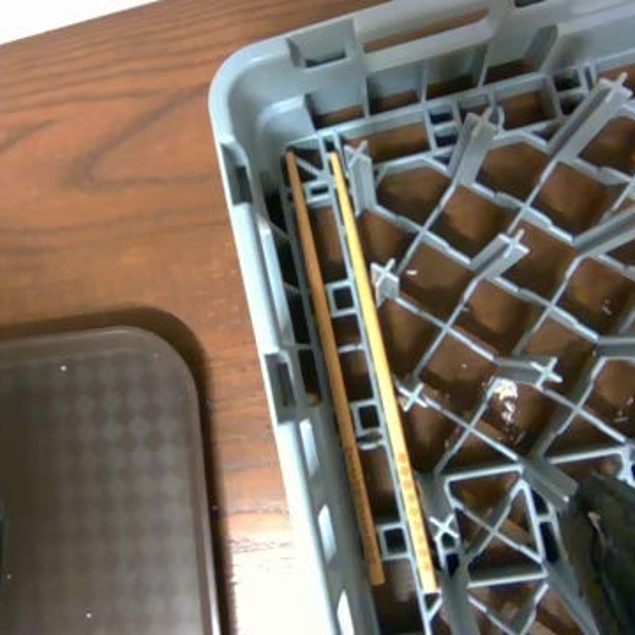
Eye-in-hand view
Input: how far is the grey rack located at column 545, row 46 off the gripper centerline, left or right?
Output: Right 132 mm.
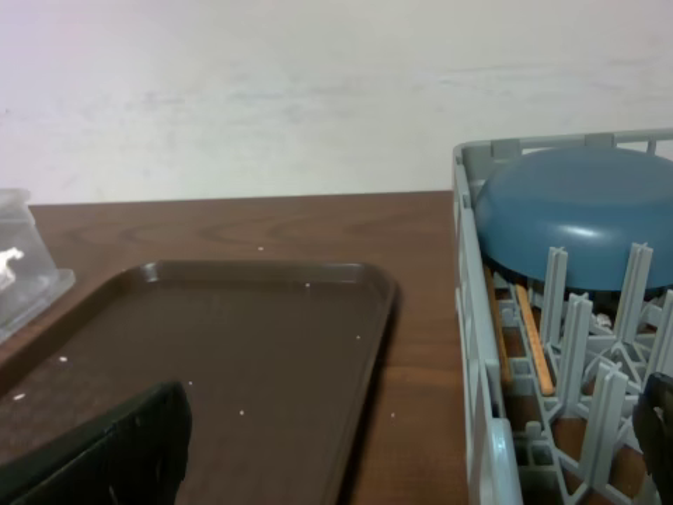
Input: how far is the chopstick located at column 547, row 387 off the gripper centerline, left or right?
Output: Right 87 mm.
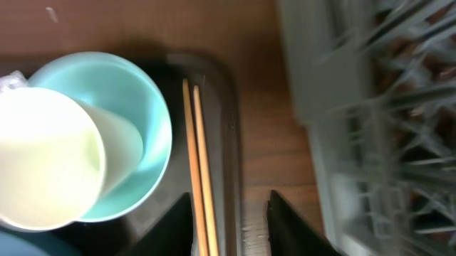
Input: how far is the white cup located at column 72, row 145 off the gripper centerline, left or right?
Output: Left 87 mm.
